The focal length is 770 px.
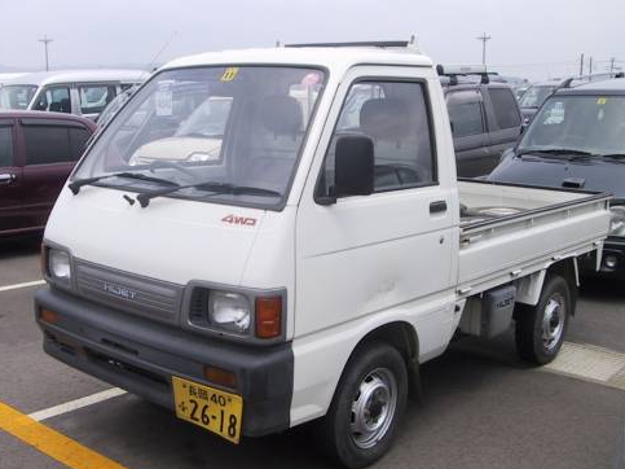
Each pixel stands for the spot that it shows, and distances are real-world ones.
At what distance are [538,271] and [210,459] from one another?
103 inches

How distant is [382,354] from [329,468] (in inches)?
25.2

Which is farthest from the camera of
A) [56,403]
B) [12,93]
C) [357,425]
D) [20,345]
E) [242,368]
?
[12,93]

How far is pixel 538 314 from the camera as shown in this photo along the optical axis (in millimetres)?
5402

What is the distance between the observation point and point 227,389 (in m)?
3.23

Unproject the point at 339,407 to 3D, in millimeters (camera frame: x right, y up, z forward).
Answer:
(128, -818, 3636)

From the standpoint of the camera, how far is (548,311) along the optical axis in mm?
5530

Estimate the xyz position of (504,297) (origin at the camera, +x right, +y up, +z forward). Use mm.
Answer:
(1190, -391, 4815)

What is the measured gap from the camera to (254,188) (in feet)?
11.6

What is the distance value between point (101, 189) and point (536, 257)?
9.36 ft

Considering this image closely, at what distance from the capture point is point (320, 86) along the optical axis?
3.69 m

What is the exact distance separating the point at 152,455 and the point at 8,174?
17.8 feet

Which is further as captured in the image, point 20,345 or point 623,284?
point 623,284

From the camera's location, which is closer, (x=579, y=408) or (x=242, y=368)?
(x=242, y=368)

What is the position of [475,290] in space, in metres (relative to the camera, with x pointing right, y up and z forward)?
(0.96, -0.33, 4.54)

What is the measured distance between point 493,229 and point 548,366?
1466mm

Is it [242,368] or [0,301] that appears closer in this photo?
[242,368]

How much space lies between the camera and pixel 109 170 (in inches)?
166

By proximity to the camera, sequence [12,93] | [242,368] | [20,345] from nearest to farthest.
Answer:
[242,368]
[20,345]
[12,93]

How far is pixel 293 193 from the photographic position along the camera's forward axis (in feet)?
11.0

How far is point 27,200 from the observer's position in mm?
8621

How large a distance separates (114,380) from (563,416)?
8.90 ft

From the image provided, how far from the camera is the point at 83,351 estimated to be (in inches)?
152
